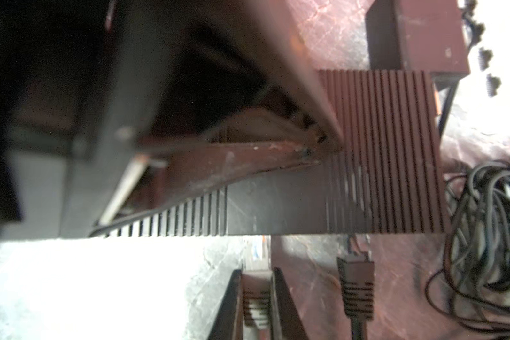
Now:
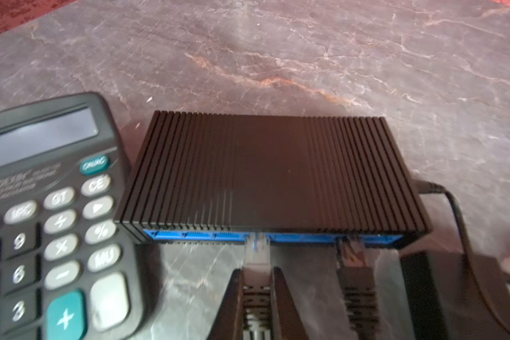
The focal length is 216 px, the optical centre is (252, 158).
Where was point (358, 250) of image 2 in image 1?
moved
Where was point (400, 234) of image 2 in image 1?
moved
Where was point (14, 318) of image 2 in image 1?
out of view
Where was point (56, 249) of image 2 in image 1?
out of view
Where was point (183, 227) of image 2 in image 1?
moved
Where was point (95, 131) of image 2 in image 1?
out of view
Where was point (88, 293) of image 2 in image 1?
out of view
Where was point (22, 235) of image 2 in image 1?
out of view
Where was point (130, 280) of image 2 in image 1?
out of view
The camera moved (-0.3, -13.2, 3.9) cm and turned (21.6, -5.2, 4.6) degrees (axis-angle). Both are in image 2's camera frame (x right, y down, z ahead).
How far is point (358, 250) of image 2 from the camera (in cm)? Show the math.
Same point in image 1: it moved, so can't triangulate
Depth by eye ≈ 9.6 cm
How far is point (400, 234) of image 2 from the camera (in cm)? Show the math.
Same point in image 1: it moved, so can't triangulate
Depth by eye ≈ 9.5 cm
